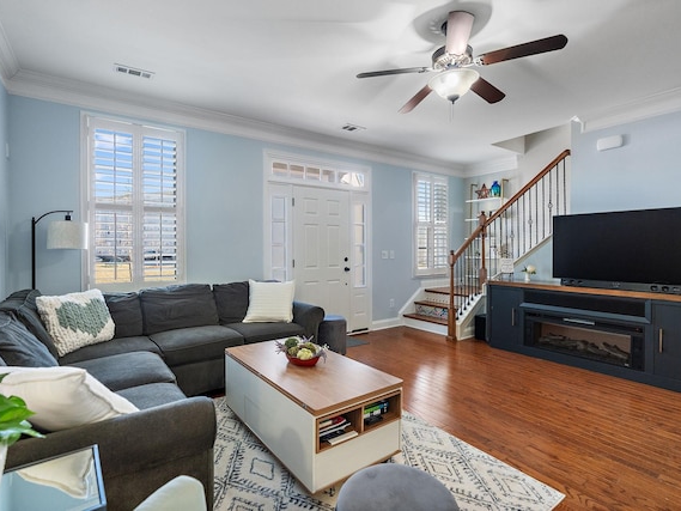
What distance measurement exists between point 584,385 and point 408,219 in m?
3.37

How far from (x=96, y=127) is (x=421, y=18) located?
3120 millimetres

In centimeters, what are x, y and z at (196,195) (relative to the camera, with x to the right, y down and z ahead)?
(-160, -67, 394)

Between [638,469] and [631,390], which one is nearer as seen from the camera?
[638,469]

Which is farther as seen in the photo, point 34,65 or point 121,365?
point 34,65

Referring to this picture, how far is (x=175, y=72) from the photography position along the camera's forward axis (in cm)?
305

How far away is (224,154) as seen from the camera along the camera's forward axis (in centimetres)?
413

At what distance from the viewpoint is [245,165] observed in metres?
4.29

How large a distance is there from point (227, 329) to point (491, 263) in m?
4.73

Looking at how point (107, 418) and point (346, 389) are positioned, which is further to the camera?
point (346, 389)

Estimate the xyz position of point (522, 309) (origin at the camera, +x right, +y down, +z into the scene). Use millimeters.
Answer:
(2202, 652, 4296)

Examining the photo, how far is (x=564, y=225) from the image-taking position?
13.5 ft

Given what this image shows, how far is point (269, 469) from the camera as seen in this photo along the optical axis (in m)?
2.04

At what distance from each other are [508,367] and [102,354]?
3.80m

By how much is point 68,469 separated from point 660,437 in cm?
332

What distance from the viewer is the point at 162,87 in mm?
3349

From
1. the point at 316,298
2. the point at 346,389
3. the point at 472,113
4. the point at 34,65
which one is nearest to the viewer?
the point at 346,389

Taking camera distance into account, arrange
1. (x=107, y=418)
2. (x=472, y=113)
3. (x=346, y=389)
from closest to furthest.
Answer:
(x=107, y=418) < (x=346, y=389) < (x=472, y=113)

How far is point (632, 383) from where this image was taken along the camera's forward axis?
3.41 m

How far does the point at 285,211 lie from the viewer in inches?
183

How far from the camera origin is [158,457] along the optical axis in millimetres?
1402

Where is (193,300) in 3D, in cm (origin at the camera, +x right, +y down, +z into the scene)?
(-147, 46, 353)

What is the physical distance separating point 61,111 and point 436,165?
523 cm
